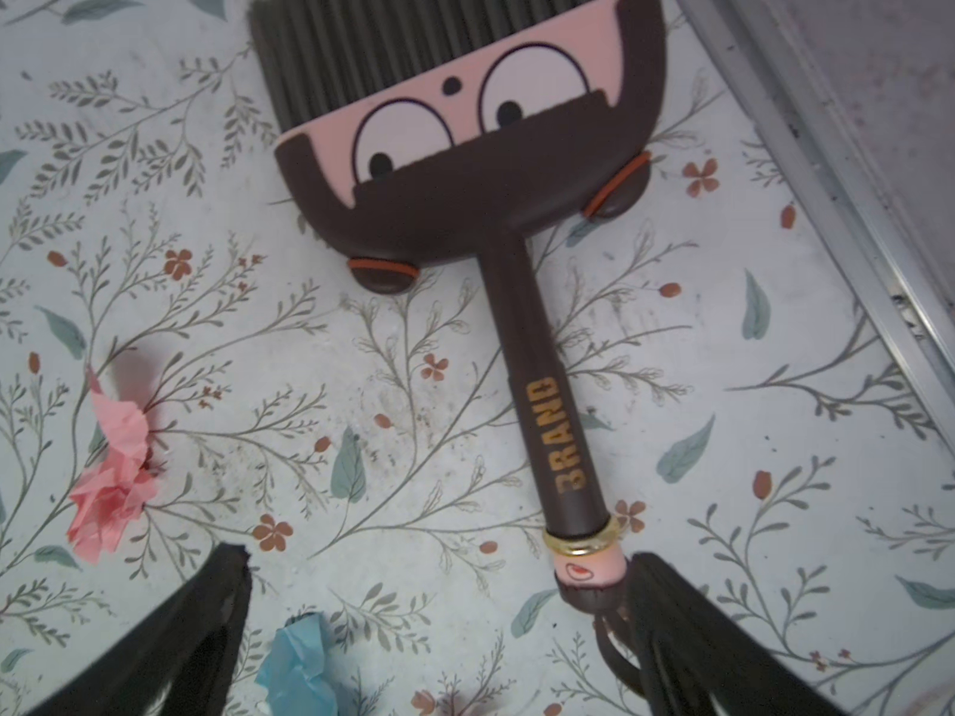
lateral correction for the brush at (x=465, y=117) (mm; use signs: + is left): -12
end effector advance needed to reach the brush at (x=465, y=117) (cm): 11
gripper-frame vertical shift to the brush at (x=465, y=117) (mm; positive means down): -93
